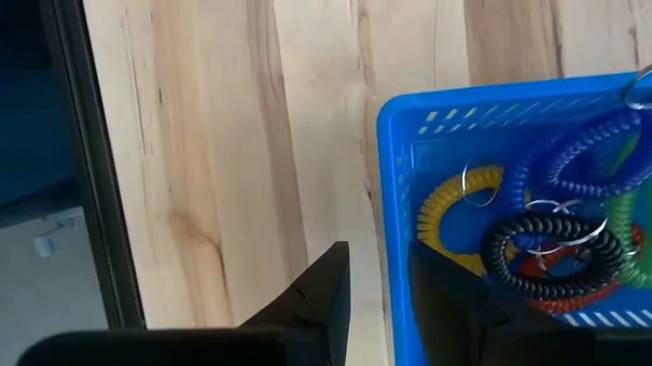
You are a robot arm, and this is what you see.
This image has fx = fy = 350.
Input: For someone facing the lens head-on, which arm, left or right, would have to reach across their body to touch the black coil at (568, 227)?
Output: Right
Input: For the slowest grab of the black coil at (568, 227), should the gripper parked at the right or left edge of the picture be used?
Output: Left
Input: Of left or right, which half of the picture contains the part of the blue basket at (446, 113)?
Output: Right
